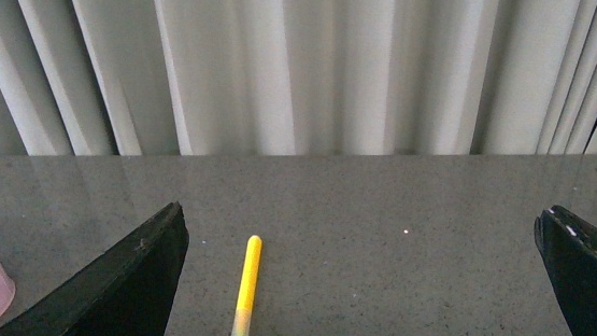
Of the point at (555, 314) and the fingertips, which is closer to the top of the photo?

The fingertips are nearer the top of the photo than the point at (555, 314).

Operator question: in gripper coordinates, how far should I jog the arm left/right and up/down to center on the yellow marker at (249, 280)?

It's 8.2 centimetres to the left and 29.5 centimetres down in the gripper's frame.

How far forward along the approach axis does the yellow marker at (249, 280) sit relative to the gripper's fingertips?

Around 22.5 centimetres to go.

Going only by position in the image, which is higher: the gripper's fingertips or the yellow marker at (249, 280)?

In the image, the gripper's fingertips appear higher than the yellow marker at (249, 280).

